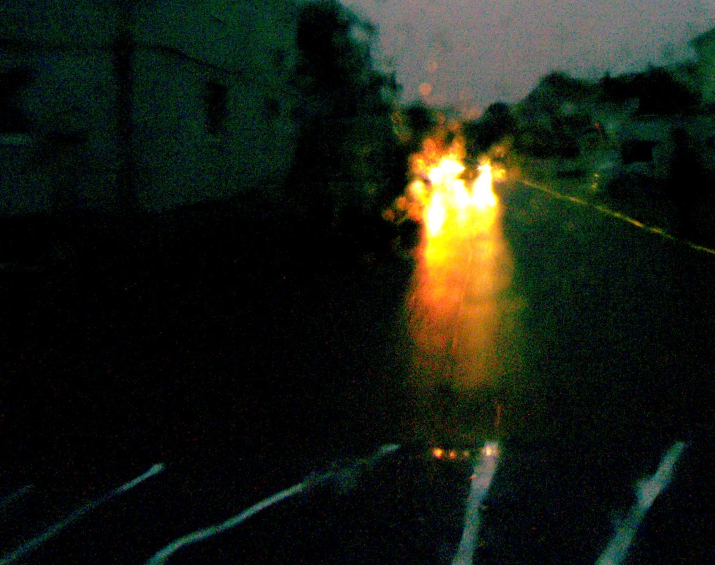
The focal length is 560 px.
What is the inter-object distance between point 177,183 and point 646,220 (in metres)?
10.1

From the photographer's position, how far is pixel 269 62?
1454 cm

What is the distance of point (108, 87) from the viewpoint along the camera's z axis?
32.0 feet

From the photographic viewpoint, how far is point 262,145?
1450cm

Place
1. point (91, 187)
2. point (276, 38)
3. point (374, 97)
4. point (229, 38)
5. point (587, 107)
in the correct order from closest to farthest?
point (91, 187), point (229, 38), point (276, 38), point (374, 97), point (587, 107)

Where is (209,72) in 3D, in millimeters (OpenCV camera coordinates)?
(-2910, -4133, 11449)

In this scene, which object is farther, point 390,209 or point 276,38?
point 276,38

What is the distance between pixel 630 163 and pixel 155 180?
1524 centimetres

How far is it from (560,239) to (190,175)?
709 cm

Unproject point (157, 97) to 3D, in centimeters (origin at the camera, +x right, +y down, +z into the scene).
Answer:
(-323, -305, 975)

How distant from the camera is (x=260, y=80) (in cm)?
1396

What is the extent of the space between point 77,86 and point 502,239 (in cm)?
777

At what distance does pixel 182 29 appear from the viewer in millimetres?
10205

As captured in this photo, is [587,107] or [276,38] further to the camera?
[587,107]

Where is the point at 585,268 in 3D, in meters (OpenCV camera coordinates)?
(3.34, -0.12, 7.93)

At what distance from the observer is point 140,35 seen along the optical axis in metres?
9.42

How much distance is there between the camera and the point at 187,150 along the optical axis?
10.8m

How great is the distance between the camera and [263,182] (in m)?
14.8

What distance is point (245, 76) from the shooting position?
1303cm

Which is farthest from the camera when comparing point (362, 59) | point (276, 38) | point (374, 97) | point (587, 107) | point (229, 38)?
point (587, 107)

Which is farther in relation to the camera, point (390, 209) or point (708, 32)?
point (708, 32)

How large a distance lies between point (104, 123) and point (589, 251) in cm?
828

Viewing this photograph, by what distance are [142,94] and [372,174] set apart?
3946 mm
